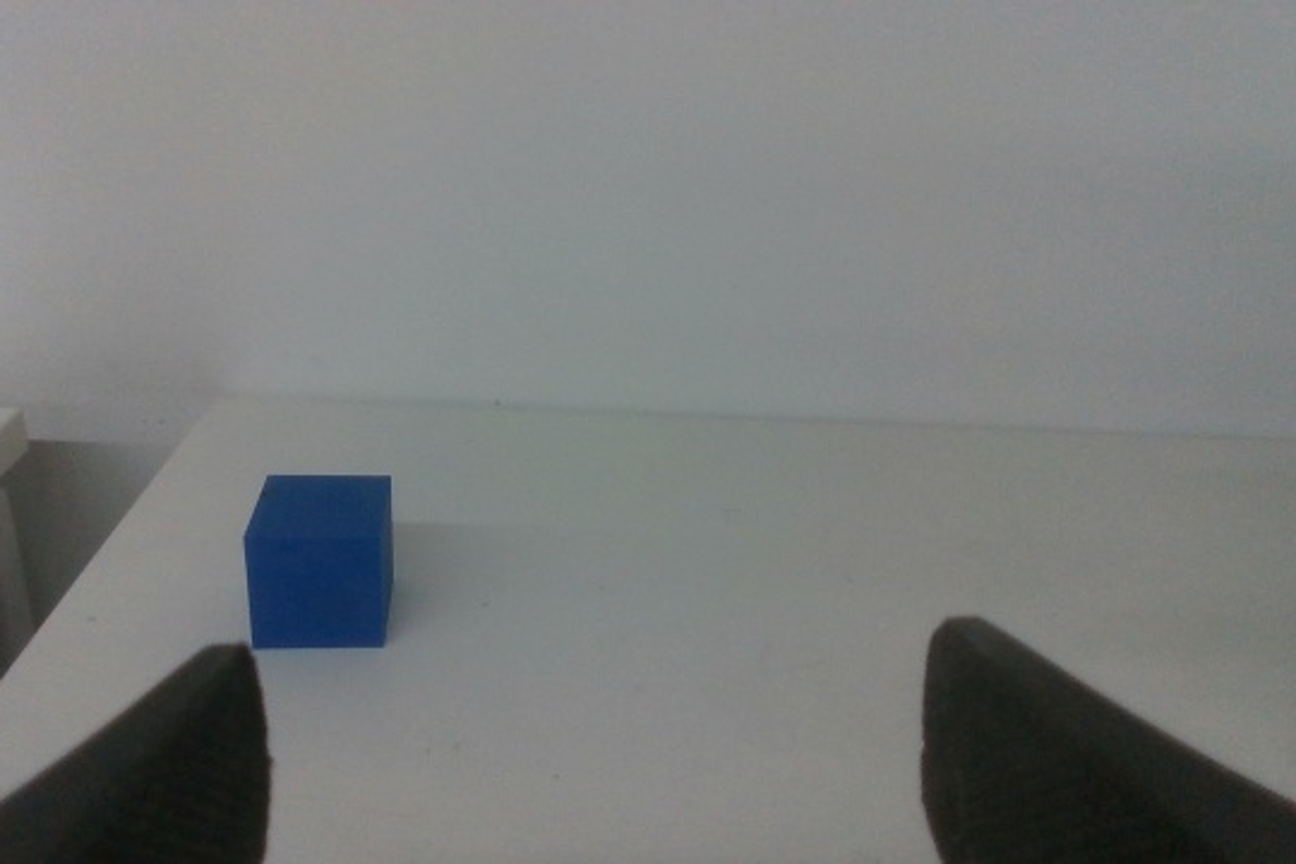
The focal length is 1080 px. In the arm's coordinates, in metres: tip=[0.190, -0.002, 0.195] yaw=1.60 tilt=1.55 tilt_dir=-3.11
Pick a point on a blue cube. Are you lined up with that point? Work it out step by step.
Blue cube: pixel (320, 560)
Spot straight below the gripper: below the image
Offset right in the image ≈ -0.094 m
Offset up in the image ≈ 0.269 m
Image right, in the arm's axes = (cos(yaw), sin(yaw)) = (cos(1.60), sin(1.60)) = (-0.029, 1.000)
Image up, in the arm's axes = (-sin(yaw), cos(yaw)) = (-1.000, -0.029)
Move = offset right × image right + offset up × image up = -0.094 × (-0.029, 1.000) + 0.269 × (-1.000, -0.029) = (-0.266, -0.102) m
Target = tip + move = (0.190, -0.002) + (-0.266, -0.102) = (-0.076, -0.104) m
Length of the move = √((-0.266)² + (-0.102)²) = 0.285 m
Lined up (within 0.02 m)? 0.285 ≥ 0.02, so no
